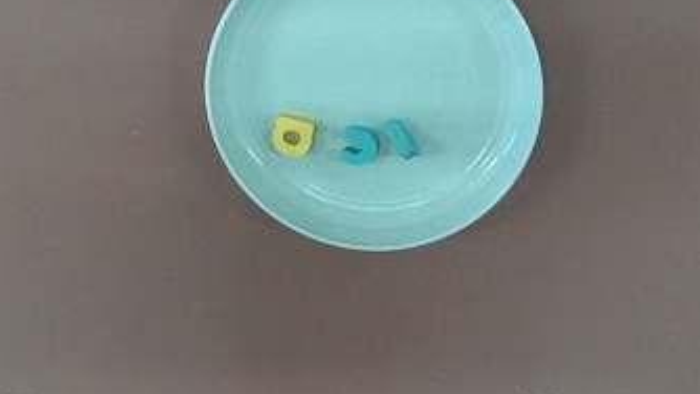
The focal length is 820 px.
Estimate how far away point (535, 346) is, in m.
0.550
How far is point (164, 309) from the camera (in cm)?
56.6
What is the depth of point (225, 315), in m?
0.564
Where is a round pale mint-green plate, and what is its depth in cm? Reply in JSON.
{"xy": [367, 28], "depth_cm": 48.3}
